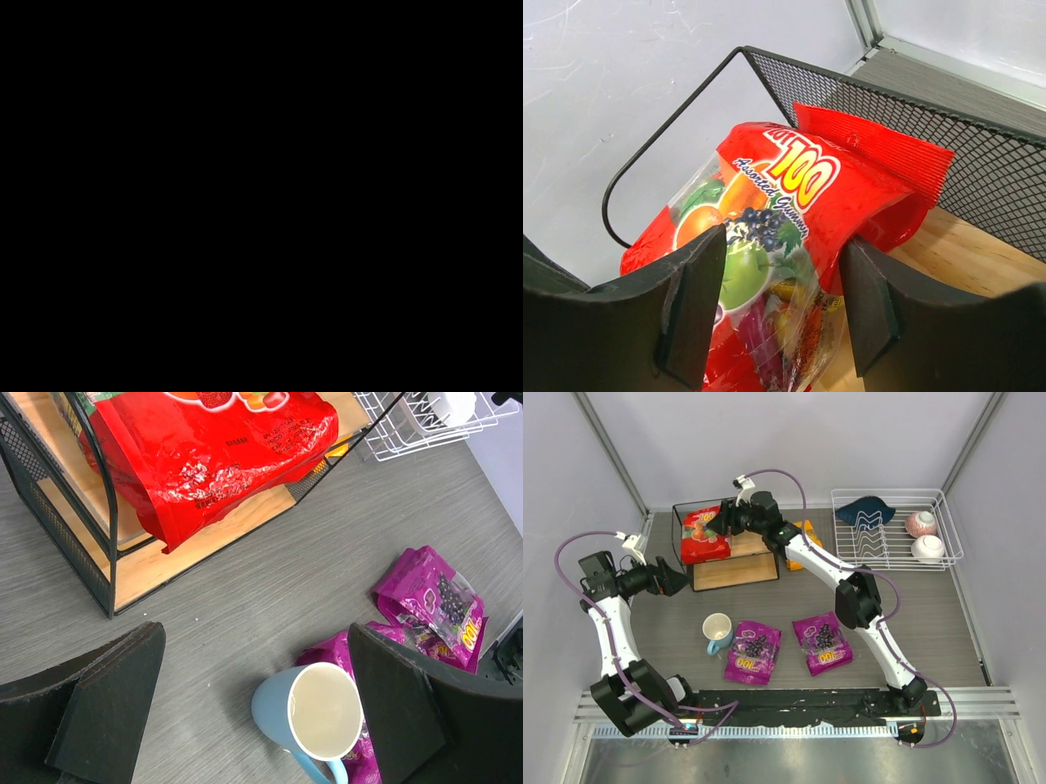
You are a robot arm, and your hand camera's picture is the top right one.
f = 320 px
I'd like the distance from the camera to the red candy bag located at (785, 205). (Unit: inches)
Answer:
6 inches
